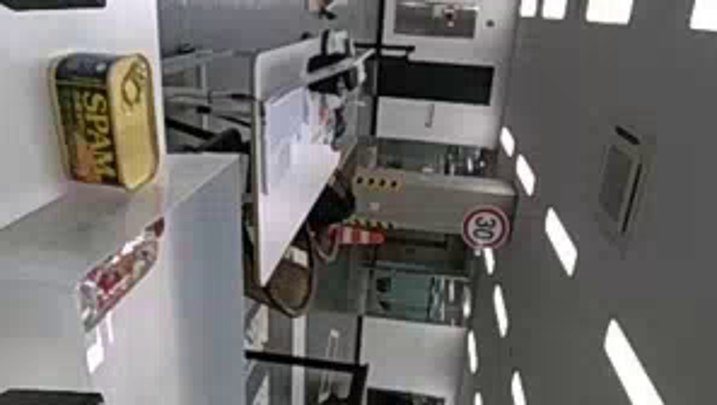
Does the spot at 580,336 appear closer to the camera than the bin @ 1,317 in this picture? (yes/no)
Answer: No.
From this vantage point, how far off is the spot at 602,220? Round it.
Answer: 15 feet.
Who is nearer to the camera, the spot at 573,331 or the spot at 660,37?
Answer: The spot at 660,37.
Depth check: is the spot at 433,44 in front of the spot at 662,396 from the camera's point of view? (yes/no)
Answer: No.
What's the depth to the spot at 288,389? Round it.
Answer: 18 feet.
Say how far the spot at 602,220 is from the bin @ 1,317. Round it.
Answer: 16 feet.
